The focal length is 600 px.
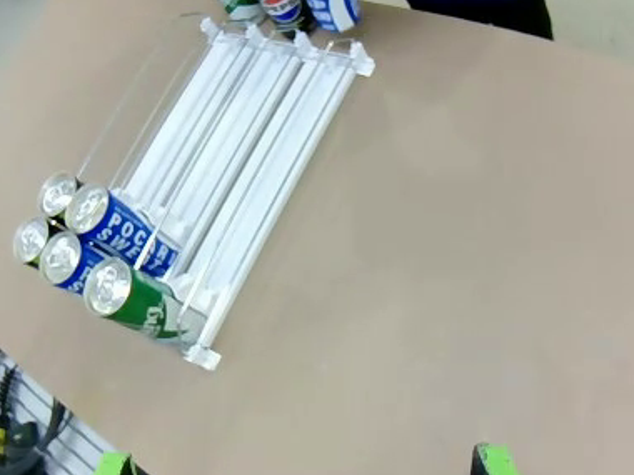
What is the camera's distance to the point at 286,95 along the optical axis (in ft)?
2.26

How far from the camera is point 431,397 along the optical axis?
20.26 inches

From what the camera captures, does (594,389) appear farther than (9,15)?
No

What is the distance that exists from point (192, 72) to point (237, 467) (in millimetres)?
497

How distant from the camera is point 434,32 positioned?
658 millimetres

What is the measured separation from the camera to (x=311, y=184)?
639 mm

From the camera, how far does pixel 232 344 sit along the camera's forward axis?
0.60 meters

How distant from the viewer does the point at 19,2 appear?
9.043ft

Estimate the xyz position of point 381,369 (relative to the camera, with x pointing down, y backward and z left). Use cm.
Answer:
(11.9, -54.0, -5.8)

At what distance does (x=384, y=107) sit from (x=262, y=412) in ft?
1.12

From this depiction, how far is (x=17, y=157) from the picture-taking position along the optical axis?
2.792ft

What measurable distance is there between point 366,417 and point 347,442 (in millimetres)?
28

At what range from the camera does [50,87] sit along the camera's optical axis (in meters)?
0.89

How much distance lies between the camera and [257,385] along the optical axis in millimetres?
576

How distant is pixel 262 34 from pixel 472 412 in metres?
0.52

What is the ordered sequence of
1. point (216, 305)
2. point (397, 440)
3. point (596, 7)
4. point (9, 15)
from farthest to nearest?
point (9, 15) > point (596, 7) > point (216, 305) > point (397, 440)

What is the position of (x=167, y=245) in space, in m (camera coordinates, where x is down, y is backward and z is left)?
(0.008, -0.630, 0.158)

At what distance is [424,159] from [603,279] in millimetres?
213

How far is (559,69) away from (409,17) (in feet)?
0.62

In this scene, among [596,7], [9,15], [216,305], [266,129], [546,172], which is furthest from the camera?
[9,15]

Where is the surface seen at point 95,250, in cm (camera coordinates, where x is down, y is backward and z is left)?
(1.1, -55.8, 21.2)

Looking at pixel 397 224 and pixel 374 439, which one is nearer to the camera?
pixel 374 439

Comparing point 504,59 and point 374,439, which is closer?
point 374,439
